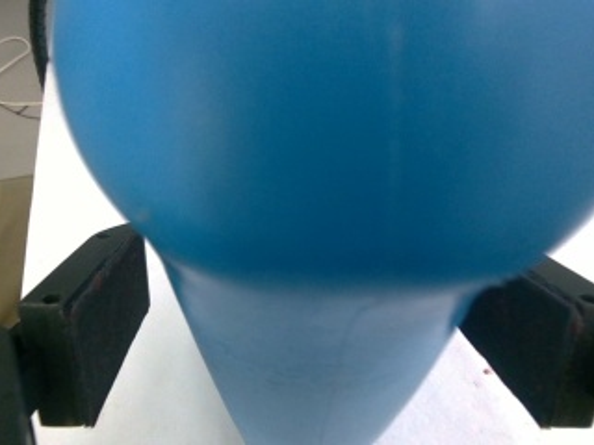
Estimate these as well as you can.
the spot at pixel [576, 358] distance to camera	70 millimeters.
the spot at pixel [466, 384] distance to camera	169 millimeters.
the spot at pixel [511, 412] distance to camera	164 millimeters.
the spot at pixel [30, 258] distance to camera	198 millimeters.
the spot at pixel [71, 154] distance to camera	240 millimeters.
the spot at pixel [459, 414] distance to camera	163 millimeters.
